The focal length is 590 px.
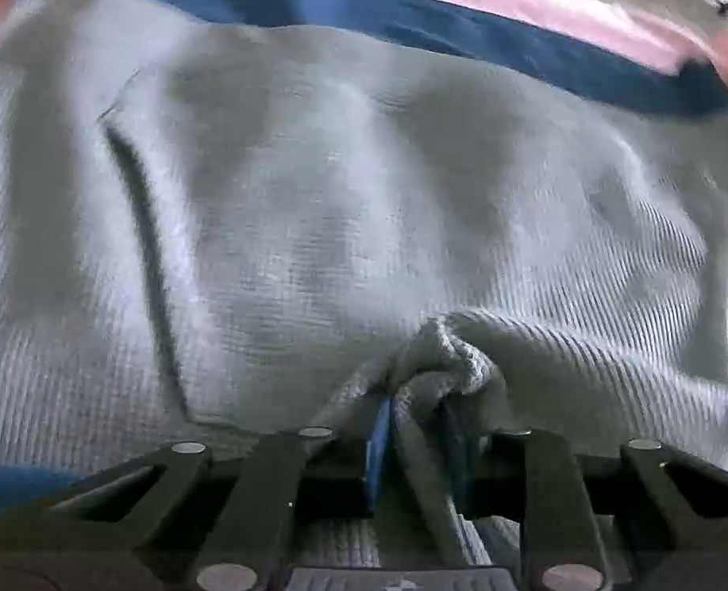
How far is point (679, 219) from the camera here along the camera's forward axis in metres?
0.238

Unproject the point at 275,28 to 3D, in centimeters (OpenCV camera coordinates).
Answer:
(-4.1, -11.8, 24.3)

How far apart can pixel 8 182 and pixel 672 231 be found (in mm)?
262

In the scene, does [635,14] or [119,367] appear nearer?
[119,367]

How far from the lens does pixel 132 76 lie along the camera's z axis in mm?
205

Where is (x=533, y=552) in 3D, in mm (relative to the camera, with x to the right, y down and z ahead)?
(20, 31, 65)

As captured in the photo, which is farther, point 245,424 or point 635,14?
point 635,14

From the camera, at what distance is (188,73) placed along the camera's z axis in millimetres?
218

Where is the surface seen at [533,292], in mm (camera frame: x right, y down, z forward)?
(59, -1, 200)

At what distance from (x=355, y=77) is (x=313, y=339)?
11.9 centimetres

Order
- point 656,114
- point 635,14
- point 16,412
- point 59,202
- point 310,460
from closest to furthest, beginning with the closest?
point 310,460, point 16,412, point 59,202, point 656,114, point 635,14

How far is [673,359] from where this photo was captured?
197 mm

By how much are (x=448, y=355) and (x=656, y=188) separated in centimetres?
16.4

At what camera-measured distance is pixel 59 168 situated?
0.574 feet

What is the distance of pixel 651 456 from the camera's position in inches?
3.40

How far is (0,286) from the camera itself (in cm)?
15.4

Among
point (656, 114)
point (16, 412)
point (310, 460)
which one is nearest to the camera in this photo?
point (310, 460)

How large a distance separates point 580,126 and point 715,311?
0.338 ft

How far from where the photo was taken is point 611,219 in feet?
0.744

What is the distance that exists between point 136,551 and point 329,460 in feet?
0.130

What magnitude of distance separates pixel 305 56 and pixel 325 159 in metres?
0.057

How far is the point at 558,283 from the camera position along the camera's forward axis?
0.669 ft

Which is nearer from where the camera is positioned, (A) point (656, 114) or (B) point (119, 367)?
(B) point (119, 367)
